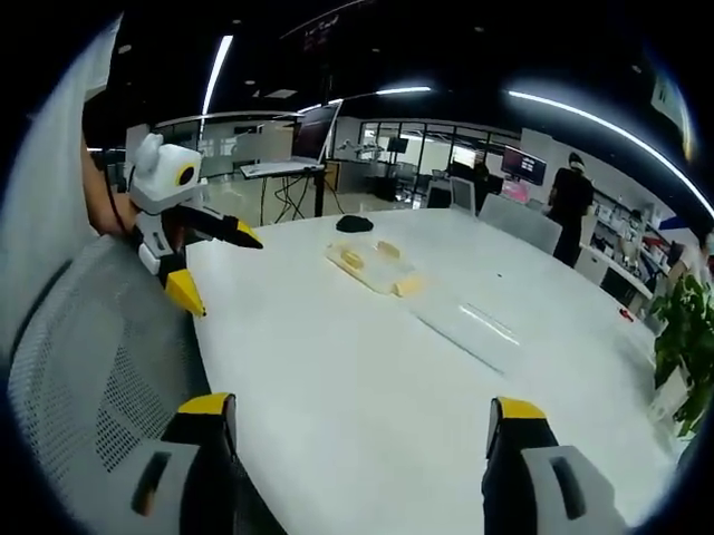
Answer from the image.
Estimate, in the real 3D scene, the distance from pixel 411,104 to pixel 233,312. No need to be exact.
5854 mm
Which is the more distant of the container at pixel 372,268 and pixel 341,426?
the container at pixel 372,268
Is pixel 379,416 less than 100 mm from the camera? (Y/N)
N
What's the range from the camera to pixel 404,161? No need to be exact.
4726 mm
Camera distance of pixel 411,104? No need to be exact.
4137 mm
